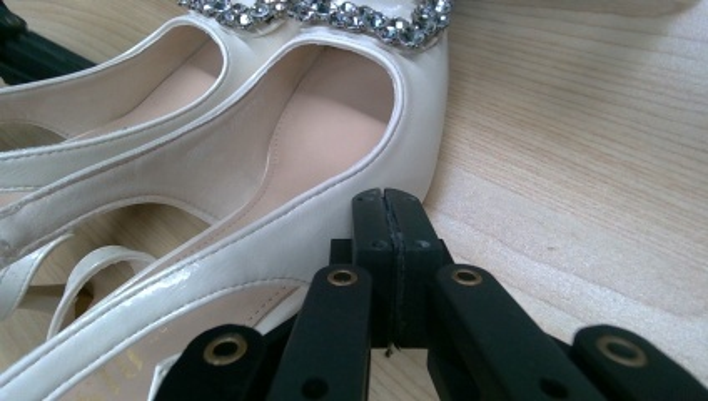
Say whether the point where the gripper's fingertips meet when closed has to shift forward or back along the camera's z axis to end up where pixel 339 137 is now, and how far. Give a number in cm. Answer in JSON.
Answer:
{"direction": "forward", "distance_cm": 4.6}

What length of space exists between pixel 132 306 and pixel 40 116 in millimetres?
132

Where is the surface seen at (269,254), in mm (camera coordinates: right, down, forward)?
(-21, 14, 91)

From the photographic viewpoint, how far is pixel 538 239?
0.125m

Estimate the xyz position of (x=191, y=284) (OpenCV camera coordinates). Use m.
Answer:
(-0.037, 0.019, 0.082)

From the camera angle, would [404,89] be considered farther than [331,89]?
No

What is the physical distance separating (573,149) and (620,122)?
0.73 inches

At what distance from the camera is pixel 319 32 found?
0.400 ft

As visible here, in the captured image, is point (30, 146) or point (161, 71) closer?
point (161, 71)

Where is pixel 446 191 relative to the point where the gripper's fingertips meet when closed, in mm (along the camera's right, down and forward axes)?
(27, -10, 28)

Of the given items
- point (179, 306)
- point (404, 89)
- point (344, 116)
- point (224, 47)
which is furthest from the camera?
point (344, 116)

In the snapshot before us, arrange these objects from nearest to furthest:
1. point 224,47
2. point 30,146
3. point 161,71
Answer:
point 224,47
point 161,71
point 30,146

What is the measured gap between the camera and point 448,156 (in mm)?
146

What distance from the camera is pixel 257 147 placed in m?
0.158

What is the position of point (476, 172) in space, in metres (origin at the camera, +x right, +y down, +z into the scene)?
(0.048, -0.010, 0.140)

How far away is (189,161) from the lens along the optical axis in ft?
0.387

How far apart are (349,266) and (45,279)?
203 millimetres

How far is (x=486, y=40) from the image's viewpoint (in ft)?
0.519

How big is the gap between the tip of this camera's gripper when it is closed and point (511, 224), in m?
0.051

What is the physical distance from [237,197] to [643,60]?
16.6 centimetres

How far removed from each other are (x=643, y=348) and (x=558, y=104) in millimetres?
108

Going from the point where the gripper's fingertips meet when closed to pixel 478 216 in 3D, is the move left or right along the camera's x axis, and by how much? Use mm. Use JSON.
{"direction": "right", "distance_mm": 37}

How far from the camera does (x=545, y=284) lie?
0.119m

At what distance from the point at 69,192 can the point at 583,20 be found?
18.9cm

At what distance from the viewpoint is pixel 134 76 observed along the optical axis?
0.176 m

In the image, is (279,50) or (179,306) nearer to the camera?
(179,306)

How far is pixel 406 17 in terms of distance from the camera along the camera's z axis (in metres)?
0.107
